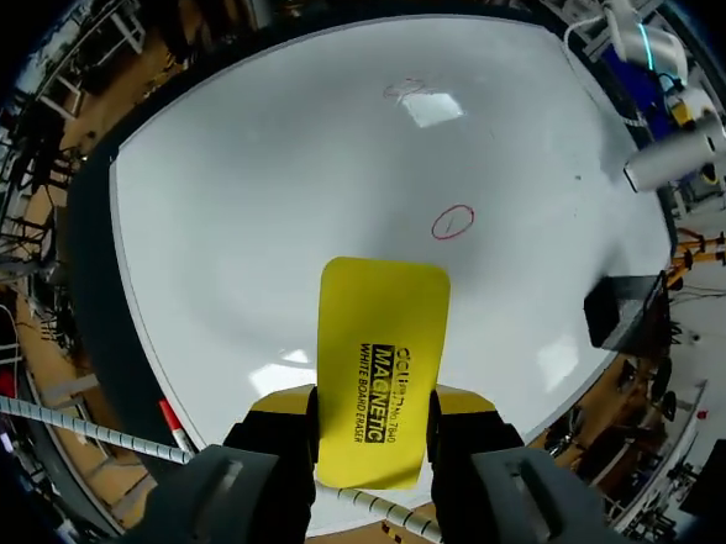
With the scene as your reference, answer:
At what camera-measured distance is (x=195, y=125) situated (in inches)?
8.81

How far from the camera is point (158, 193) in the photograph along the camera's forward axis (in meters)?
0.217

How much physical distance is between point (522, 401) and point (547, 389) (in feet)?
0.125

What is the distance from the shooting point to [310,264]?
0.219 metres

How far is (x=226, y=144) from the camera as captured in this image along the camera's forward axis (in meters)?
0.223

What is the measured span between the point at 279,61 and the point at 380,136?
0.179 metres

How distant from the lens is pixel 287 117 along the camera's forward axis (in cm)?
22.7

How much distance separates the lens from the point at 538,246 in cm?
22.9

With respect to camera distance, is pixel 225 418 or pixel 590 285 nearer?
pixel 225 418

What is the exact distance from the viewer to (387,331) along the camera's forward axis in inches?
3.72

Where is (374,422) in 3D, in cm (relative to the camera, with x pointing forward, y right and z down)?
(9.1, 0.4, 6.0)

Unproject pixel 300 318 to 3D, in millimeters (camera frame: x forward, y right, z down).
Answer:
(216, -53, 40)

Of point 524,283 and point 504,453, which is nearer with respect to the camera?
point 504,453

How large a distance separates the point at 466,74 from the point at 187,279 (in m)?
0.396

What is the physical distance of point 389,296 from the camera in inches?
3.85

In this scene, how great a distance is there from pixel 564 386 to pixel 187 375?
426 millimetres

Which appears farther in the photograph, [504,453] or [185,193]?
[185,193]
